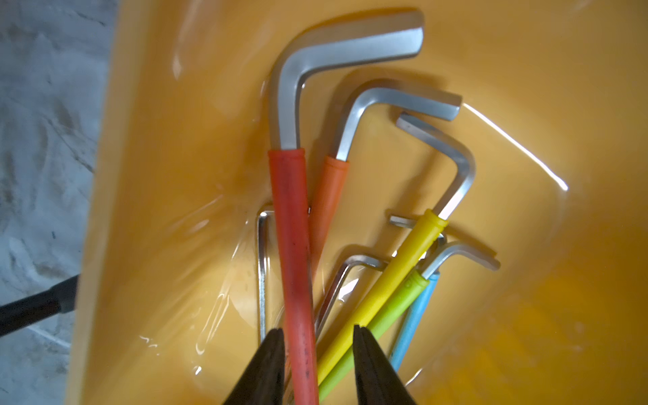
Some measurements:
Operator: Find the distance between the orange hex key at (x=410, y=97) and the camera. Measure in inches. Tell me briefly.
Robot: The depth is 3.2 in.
